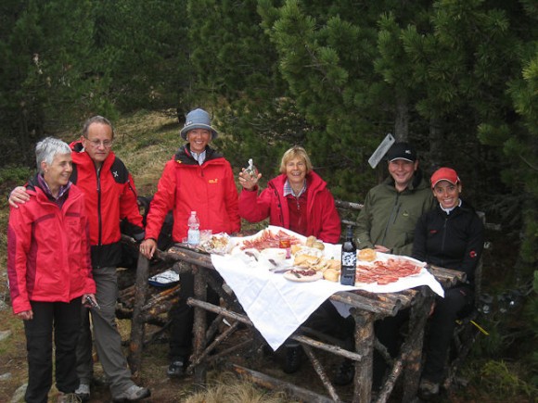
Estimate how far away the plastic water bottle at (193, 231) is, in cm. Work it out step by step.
Endpoints: (193, 211), (193, 246)
Physical size ≈ 27.4 cm
Size in pixels = 246 - 211 = 35 px
Focal length ≈ 570 px
Distance from the camera = focal length × physical size / size in pixels = 570 × 27.4 / 35 = 446.2 cm
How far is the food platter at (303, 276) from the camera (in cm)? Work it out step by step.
Endpoints: (283, 275), (322, 276)
Physical size ≈ 25.3 cm
Size in pixels = √((322 - 283)² + (276 - 275)²) = 39 px
Distance from the camera = focal length × physical size / size in pixels = 570 × 25.3 / 39 = 369.8 cm
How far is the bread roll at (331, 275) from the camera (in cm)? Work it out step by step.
Endpoints: (322, 275), (339, 275)
Physical size ≈ 10.9 cm
Size in pixels = 339 - 322 = 17 px
Distance from the camera = focal length × physical size / size in pixels = 570 × 10.9 / 17 = 365.5 cm
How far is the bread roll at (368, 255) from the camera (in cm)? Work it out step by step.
Endpoints: (357, 255), (376, 255)
Physical size ≈ 13.6 cm
Size in pixels = 376 - 357 = 19 px
Distance from the camera = focal length × physical size / size in pixels = 570 × 13.6 / 19 = 408.0 cm
